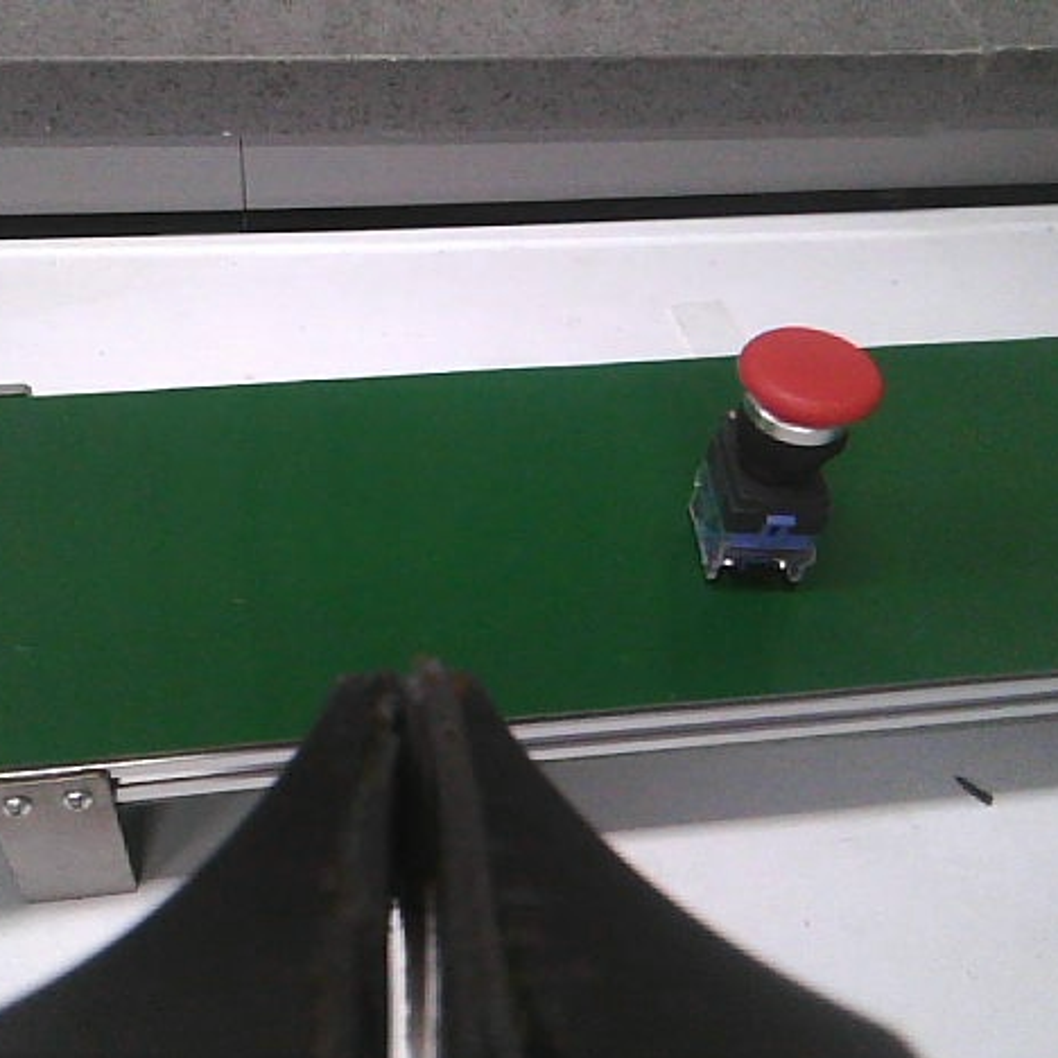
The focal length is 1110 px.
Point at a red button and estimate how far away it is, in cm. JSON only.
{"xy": [810, 378], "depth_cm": 30.3}
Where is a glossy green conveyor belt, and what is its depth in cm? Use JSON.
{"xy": [66, 577], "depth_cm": 33.7}
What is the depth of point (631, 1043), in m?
0.060
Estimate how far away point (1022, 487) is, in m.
0.377
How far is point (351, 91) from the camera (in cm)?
53.2
